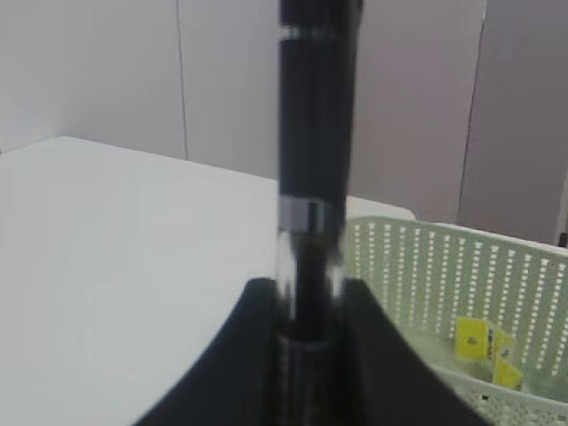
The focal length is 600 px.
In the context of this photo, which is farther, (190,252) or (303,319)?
(190,252)

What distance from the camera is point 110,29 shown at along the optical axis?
960mm

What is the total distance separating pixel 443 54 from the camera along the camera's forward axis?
164.7 cm

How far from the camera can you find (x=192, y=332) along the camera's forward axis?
1.585ft

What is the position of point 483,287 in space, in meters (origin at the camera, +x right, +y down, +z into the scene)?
(0.144, 0.054, 0.437)

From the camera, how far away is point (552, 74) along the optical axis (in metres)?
1.449

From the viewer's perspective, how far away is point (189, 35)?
112.1cm

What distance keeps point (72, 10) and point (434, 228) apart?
0.696m

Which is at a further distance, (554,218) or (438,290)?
(554,218)

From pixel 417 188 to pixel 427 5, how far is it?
0.543m

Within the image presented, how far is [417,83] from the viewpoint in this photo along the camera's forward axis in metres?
1.680

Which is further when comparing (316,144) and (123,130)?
(123,130)

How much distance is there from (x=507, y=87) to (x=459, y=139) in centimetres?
22.3

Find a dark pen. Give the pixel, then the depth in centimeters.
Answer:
(316,138), 8.4 centimeters

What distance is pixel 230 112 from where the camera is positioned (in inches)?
51.05

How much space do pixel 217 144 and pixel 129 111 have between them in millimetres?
272

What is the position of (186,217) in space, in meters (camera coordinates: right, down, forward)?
(-0.109, 0.004, 0.673)

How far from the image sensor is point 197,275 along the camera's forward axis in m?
0.562
